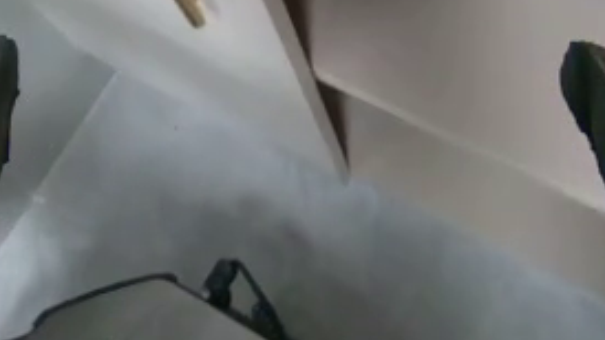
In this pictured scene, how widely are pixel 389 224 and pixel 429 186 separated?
121 millimetres

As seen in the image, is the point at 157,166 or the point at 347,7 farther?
the point at 157,166

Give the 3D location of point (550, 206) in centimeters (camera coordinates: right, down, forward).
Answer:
(27.8, 3.8, 85.0)

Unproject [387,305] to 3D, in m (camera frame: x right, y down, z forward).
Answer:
(0.106, 0.168, 0.958)

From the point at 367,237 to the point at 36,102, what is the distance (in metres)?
0.488

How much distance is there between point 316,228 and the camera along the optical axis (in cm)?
99.5

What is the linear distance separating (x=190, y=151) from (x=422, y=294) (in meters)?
0.373

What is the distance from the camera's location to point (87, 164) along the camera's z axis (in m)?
1.073

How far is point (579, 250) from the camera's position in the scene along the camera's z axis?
83.5 cm

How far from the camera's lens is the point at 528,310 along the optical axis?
930mm

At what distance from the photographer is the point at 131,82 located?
1.091m

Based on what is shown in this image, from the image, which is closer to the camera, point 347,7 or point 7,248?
point 347,7

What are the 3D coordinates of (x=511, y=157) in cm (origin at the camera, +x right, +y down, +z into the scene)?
(16.0, -1.1, 57.8)

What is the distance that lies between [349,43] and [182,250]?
499 mm

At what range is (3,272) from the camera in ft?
3.479

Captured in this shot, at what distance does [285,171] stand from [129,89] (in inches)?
11.07

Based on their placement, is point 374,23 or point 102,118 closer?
point 374,23

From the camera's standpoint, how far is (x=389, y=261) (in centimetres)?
97.0

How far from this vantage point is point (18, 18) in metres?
0.865

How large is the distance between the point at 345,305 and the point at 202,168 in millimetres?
273

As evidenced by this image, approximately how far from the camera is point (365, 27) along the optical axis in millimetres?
622
